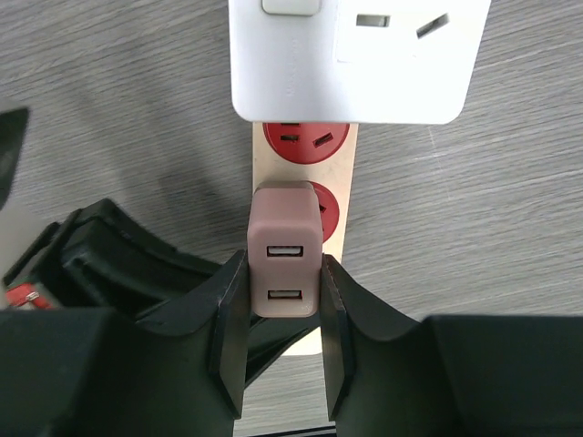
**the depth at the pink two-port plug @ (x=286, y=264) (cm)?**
12.2 centimeters.

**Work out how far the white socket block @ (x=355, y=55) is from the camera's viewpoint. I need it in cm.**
10.5 centimeters.

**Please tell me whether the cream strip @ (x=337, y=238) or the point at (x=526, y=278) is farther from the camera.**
The point at (x=526, y=278).

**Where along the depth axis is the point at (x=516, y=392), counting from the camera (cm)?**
3.0 centimeters.

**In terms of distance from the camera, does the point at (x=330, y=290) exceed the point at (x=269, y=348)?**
No.

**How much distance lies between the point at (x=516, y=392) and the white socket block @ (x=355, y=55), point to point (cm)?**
9.8 centimeters.

